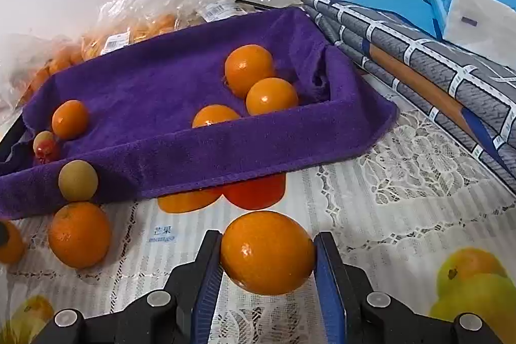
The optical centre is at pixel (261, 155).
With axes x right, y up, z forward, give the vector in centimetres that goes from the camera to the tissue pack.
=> [17.8, 11.9, 19.7]
